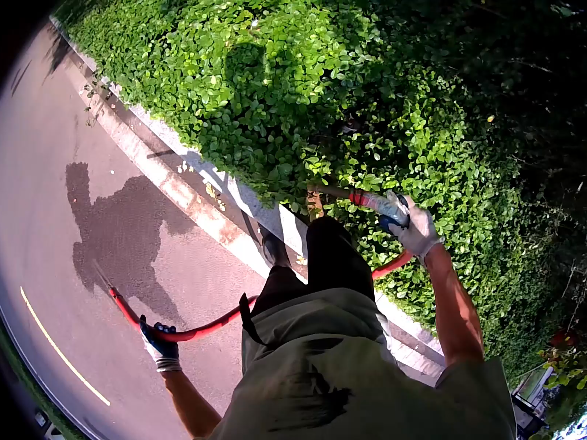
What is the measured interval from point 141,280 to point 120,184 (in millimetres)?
640

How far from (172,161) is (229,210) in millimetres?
479

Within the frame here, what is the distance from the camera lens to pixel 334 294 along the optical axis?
0.489 m

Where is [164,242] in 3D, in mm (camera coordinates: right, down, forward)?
(-803, 126, 1224)

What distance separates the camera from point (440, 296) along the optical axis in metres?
0.337

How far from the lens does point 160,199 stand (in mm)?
1199

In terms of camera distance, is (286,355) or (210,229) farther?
(210,229)

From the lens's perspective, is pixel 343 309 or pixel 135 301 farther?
pixel 135 301

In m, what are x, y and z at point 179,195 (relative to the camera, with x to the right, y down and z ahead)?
(-0.676, -0.147, 1.214)

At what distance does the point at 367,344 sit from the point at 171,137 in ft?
4.266

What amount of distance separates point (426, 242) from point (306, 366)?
0.300 meters

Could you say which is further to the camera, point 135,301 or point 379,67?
point 135,301

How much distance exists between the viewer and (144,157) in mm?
1167

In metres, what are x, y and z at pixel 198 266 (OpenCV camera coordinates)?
(-0.579, 0.270, 1.251)

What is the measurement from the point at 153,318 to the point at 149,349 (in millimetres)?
1090

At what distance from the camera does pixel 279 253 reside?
1.233 metres

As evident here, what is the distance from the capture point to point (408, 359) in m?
1.342

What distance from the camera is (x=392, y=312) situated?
1188 millimetres

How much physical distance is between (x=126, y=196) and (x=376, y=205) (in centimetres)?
147.6

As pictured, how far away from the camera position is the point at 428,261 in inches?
14.35

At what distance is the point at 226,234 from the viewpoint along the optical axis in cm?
124.8

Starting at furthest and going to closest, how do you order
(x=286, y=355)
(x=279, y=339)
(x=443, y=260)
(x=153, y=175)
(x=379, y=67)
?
(x=153, y=175) → (x=379, y=67) → (x=279, y=339) → (x=443, y=260) → (x=286, y=355)

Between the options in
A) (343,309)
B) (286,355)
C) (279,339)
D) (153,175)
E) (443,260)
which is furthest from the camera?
(153,175)
